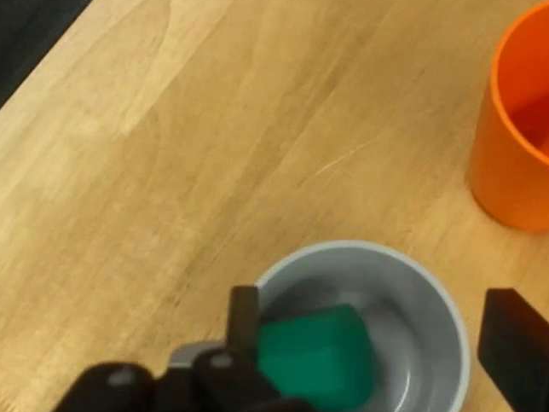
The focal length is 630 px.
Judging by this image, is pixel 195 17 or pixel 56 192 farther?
pixel 195 17

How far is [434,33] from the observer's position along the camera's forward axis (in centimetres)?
34.1

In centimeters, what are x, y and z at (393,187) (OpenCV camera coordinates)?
(5.8, -0.9, 31.1)

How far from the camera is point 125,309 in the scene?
0.298 meters

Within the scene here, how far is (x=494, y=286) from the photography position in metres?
0.290

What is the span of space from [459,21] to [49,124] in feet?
0.741

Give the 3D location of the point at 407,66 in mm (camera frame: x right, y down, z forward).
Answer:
(69, -72, 335)

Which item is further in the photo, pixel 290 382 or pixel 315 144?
pixel 315 144

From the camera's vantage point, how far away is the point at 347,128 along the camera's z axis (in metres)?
0.325

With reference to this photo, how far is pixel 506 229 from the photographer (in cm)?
30.0

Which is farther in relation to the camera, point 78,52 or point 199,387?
point 78,52

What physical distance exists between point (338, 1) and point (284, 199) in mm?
119

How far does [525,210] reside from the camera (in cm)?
26.8

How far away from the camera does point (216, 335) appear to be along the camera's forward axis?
290 millimetres

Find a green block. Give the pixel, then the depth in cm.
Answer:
(317, 356), 23.8 cm

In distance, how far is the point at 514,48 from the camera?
0.253m

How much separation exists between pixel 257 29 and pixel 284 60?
25 mm
